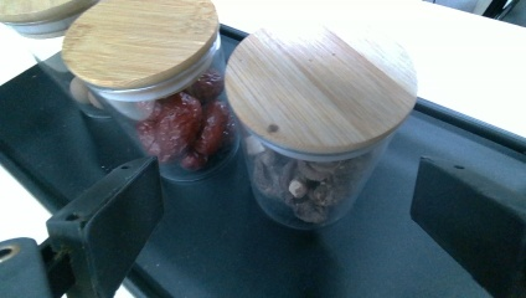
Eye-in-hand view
How far should the jaws open to grab the round lid at [320, 81], in meters? Roughly is fine. Answer: 0.06 meters
Give me the range from the camera to the round lid at [320, 81]. In meters, please. Roughly is fine. Answer: 0.09 meters
